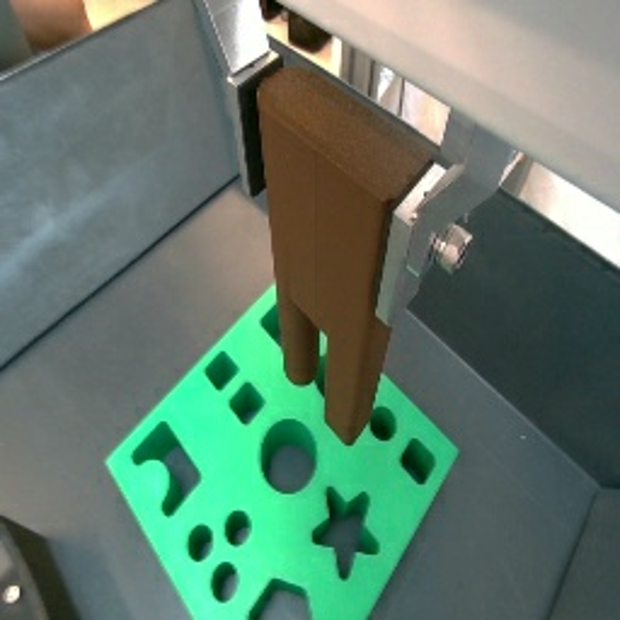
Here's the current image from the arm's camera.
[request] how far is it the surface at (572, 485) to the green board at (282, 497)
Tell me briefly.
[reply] roughly 11.8 inches
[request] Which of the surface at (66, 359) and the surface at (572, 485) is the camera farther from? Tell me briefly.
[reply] The surface at (66, 359), by depth.
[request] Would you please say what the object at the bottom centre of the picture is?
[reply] It is a green board with holes of various shapes cut into it.
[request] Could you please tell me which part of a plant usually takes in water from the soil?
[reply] The roots usually take in water from the soil.
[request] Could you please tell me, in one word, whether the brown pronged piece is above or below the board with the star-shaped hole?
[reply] Above
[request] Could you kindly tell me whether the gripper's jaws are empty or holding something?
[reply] The jaws are holding a brown piece with two prongs.
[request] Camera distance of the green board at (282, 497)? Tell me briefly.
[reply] 13.1 inches.
